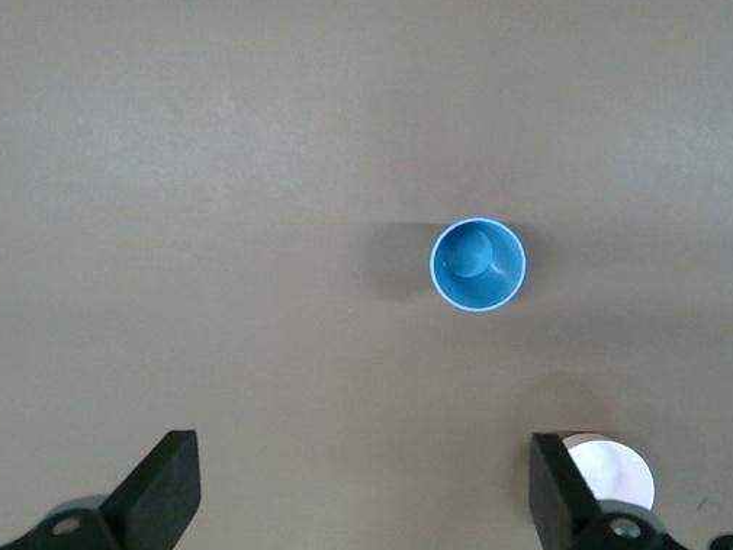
Prompt: What is the depth value of the spot at pixel column 601, row 444? Say it as you would aloud.
Response: Sixty centimetres.

Prompt: Tell me which of the spot at pixel column 25, row 502 and the spot at pixel column 723, row 47 is more distant from the lens.
Response: The spot at pixel column 25, row 502.

Prompt: What's the z-distance of the spot at pixel column 315, row 244 from the camera? Say it as you would aloud.
Response: Sixty-one centimetres.

Prompt: How much distance lies between the spot at pixel column 187, row 77 and the spot at pixel column 601, row 96, point to point? Say it as you would aloud.
Response: Forty-three centimetres.

